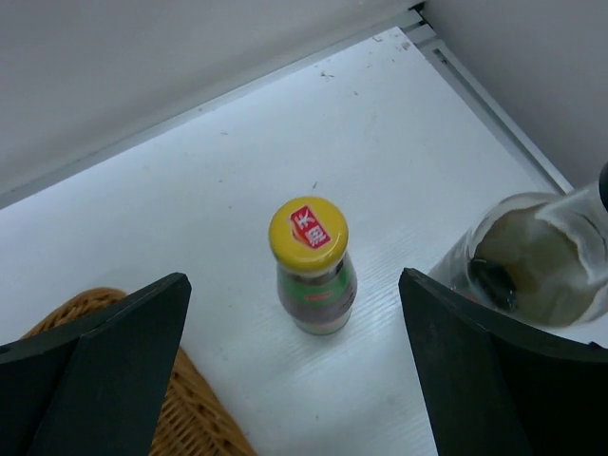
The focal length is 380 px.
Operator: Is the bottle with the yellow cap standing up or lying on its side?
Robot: It is standing upright.
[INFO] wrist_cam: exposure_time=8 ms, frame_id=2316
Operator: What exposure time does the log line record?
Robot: The log line records an exposure time of 8 ms.
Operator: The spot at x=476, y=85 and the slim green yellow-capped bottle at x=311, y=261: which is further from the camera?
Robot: The spot at x=476, y=85.
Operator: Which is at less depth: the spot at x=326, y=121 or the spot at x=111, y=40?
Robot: The spot at x=111, y=40.
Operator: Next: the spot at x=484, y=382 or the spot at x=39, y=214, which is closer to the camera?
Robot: The spot at x=484, y=382.
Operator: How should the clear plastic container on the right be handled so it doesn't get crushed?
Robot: Grip it gently.
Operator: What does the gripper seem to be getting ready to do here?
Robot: It seems to be moving in to pick up the small bottle between its fingers.
